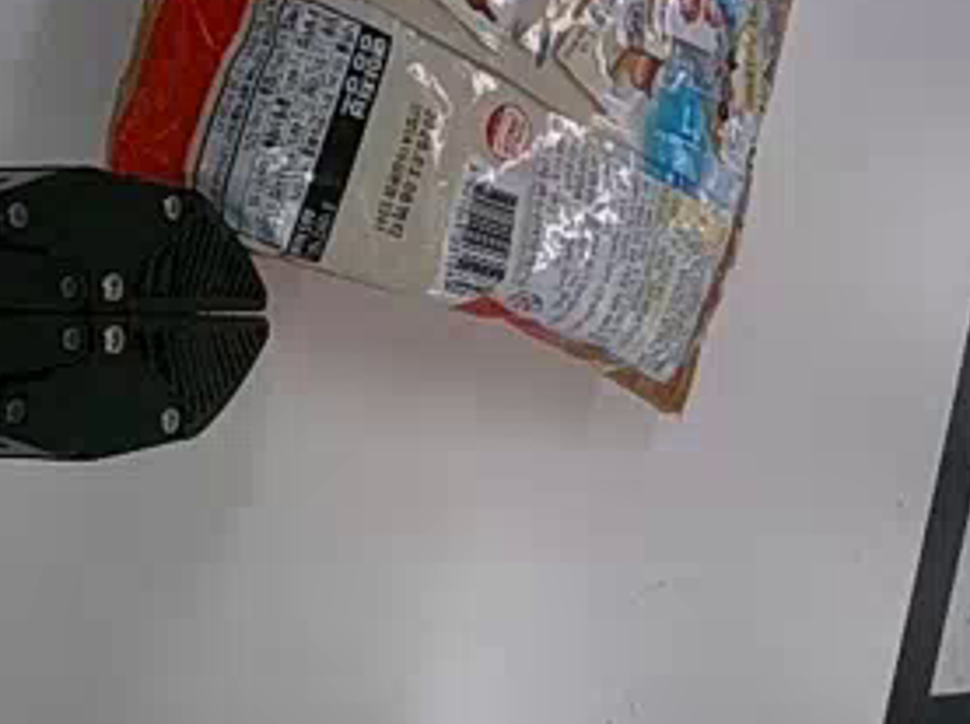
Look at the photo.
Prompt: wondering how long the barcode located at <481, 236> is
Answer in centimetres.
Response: 3.1 centimetres

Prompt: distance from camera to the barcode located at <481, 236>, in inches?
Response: 8.3 inches

